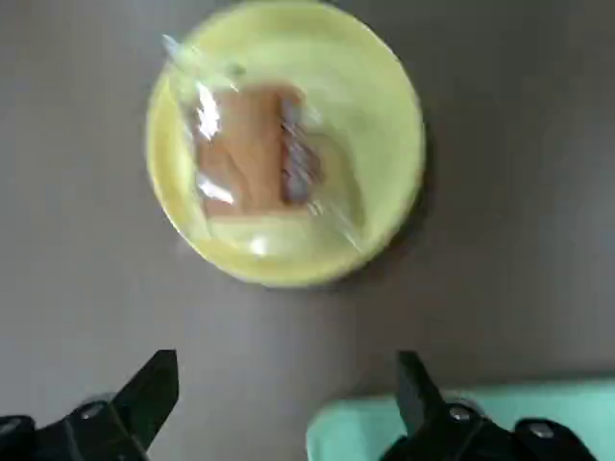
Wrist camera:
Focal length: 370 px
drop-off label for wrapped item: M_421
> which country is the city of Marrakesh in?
Morocco
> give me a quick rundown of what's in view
A plate sits on a grey-brown surface with a brown item in clear plastic wrapping on it. Another flat-looking object is partly visible at the bottom right. Two black gripper fingers show at the bottom edge, and the image is a bit blurry.
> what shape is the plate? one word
Round
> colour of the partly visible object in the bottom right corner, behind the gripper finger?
Light teal green
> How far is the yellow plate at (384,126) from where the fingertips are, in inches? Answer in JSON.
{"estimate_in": 6.7}
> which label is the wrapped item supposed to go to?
The wrapped item goes to M_421.
